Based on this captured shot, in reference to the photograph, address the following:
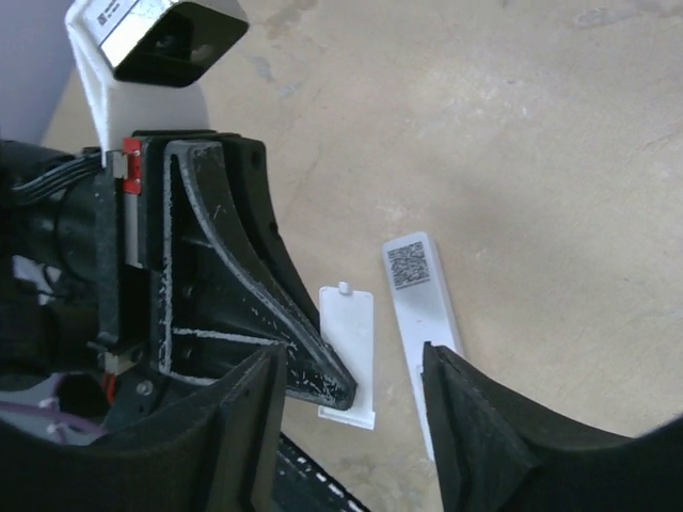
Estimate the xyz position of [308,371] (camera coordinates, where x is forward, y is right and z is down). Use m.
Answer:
(0.192, -0.013, 0.048)

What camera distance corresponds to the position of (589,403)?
27.2 centimetres

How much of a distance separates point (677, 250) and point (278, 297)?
0.770 ft

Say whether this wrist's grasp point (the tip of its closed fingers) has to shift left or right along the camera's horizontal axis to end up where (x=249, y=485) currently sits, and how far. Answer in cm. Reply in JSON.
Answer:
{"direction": "left", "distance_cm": 2.4}

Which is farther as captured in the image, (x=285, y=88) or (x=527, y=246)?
(x=285, y=88)

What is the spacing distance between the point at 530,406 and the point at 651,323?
0.747 ft

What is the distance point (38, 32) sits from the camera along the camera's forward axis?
56.4cm

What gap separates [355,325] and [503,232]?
16.7 centimetres

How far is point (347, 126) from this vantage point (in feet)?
1.25

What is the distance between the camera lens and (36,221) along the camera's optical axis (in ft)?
0.66

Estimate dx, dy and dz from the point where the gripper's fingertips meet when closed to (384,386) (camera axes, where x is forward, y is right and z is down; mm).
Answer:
(188, 27, 67)

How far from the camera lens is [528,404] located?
3.55 inches

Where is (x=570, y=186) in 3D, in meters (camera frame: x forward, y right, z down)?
(0.294, 0.148, -0.045)

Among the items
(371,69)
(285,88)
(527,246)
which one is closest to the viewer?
(527,246)

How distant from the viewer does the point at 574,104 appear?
299 millimetres

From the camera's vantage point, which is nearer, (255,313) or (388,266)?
(255,313)

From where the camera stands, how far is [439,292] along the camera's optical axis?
304 mm

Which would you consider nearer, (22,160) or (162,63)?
(162,63)

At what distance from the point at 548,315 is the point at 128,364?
9.46 inches

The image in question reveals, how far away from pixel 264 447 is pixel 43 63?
2.121 feet

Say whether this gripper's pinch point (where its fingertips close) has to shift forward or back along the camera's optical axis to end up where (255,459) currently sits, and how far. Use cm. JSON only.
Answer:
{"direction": "back", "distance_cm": 4.6}

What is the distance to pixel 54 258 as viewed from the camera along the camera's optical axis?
0.20 meters

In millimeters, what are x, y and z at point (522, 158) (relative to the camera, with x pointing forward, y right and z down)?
(310, 123, -66)

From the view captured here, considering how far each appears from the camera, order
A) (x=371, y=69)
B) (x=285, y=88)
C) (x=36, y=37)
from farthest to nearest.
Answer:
(x=36, y=37), (x=285, y=88), (x=371, y=69)

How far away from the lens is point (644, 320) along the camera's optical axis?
0.867 feet

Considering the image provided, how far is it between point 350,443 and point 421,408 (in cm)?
6.9

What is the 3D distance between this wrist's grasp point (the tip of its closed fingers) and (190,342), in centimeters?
8.5
